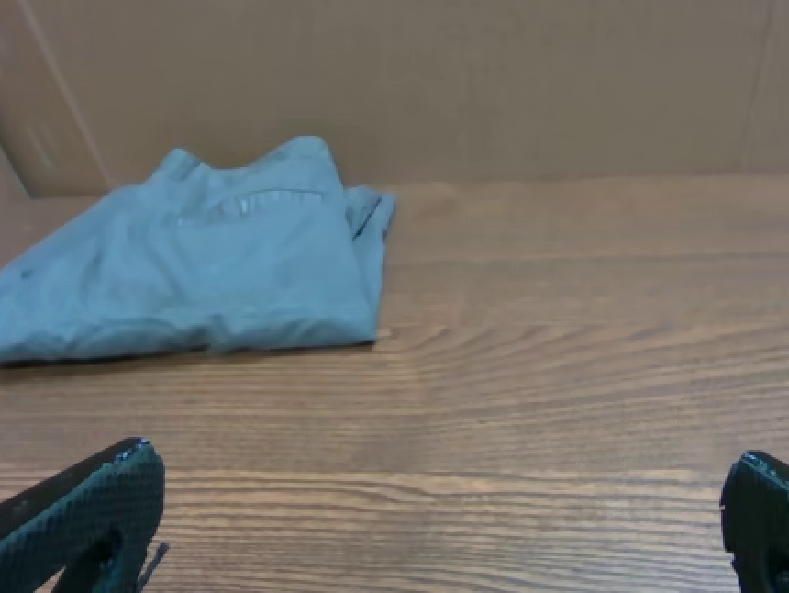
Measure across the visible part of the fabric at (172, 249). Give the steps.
True span ≈ 27.6 cm
Opposite edges: (19, 258), (384, 238)
Span in the image = √((384 - 19)² + (258 - 238)²) = 366 px
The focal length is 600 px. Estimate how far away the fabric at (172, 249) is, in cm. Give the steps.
Distance = focal length × true span / span in the image = 600 × 27.6 / 366 = 45.2 cm
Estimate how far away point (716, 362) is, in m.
0.354
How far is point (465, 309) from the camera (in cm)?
41.9
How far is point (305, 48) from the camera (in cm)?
54.7
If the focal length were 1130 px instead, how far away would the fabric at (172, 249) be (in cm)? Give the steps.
Distance = focal length × true span / span in the image = 1130 × 27.6 / 366 = 85.2 cm
